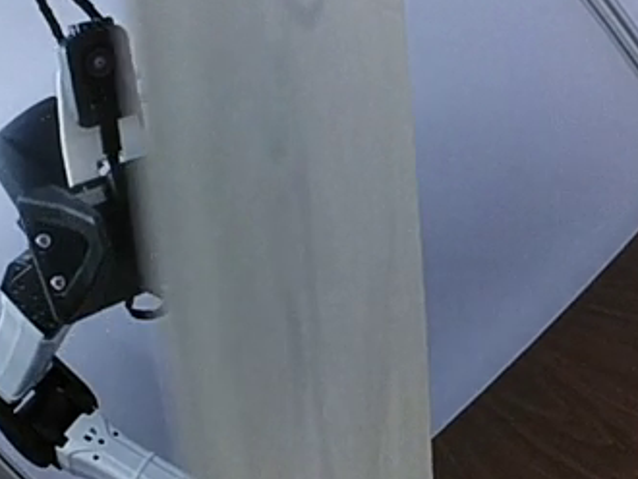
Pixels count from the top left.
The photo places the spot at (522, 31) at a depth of 32.0 inches.
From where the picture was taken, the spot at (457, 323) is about 32.1 inches away.
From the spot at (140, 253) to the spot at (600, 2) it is 29.7 inches.
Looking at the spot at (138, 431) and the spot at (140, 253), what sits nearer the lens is the spot at (140, 253).
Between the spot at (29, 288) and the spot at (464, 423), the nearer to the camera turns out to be the spot at (29, 288).
